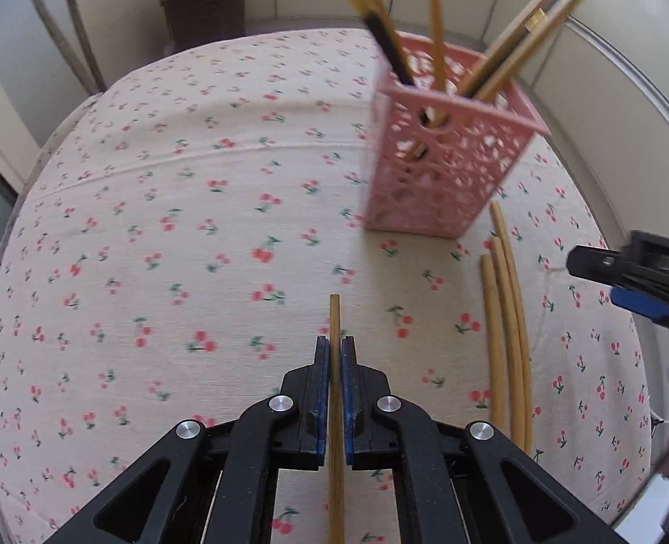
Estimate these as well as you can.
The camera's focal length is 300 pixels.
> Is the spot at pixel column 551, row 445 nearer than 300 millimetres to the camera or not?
yes
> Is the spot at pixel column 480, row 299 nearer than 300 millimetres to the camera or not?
yes
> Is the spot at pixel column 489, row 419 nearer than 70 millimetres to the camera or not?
no
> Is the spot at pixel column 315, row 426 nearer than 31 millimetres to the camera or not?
no
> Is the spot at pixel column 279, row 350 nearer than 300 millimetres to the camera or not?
yes
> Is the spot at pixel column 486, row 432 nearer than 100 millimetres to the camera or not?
yes
